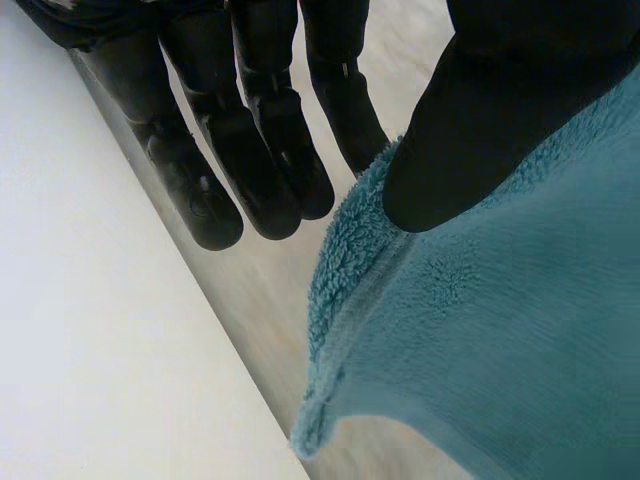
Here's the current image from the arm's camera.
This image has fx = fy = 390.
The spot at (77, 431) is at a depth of 424mm.
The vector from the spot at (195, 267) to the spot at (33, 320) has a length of 345mm.
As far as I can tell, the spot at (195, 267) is 817mm from the camera.
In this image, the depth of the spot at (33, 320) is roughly 491mm.
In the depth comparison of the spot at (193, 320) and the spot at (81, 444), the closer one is the spot at (81, 444).
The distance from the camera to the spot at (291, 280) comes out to 671mm.
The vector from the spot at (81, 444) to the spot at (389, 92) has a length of 627mm.
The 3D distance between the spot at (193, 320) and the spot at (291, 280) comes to 198mm.
